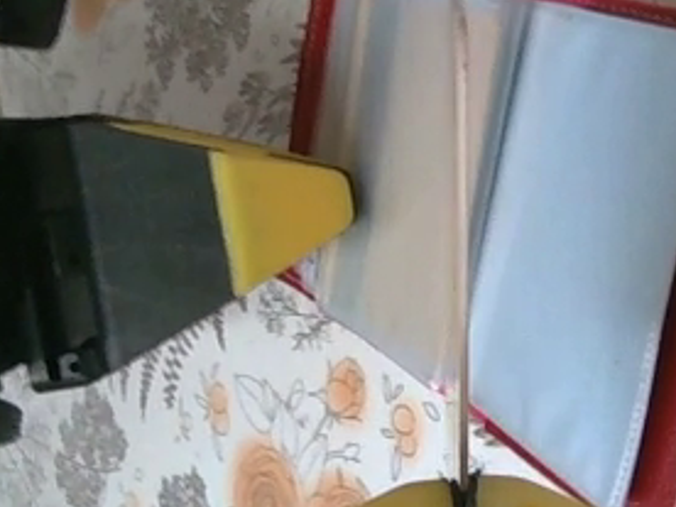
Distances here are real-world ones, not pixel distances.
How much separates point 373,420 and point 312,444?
32 mm

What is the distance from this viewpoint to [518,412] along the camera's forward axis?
21.1 cm

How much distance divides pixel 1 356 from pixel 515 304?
12.3cm

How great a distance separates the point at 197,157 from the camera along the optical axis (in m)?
0.226

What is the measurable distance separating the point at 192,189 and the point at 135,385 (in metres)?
0.181

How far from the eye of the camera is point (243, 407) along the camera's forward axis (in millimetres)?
324

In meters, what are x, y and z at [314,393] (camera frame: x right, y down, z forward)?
(-0.006, 0.041, 0.291)

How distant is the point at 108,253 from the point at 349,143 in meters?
0.070

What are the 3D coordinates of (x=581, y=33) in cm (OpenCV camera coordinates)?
(5.0, -4.6, 19.1)

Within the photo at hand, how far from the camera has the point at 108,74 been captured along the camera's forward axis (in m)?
0.419

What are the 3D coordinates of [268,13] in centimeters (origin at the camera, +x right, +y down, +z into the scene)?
(-2.3, -8.0, 31.6)

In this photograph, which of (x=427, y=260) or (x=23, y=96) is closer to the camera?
(x=427, y=260)

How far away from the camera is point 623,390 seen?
18.4 centimetres

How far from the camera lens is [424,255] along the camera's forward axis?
0.764ft

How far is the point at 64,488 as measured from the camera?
444mm

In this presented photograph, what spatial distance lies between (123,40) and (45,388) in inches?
7.87

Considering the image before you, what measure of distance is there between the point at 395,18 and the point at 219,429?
162 mm

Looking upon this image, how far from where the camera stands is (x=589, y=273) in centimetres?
19.0

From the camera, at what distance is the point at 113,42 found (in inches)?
16.42

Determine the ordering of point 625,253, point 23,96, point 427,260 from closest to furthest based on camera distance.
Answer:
point 625,253 → point 427,260 → point 23,96

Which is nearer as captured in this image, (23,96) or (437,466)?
(437,466)

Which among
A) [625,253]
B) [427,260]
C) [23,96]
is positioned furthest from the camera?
[23,96]
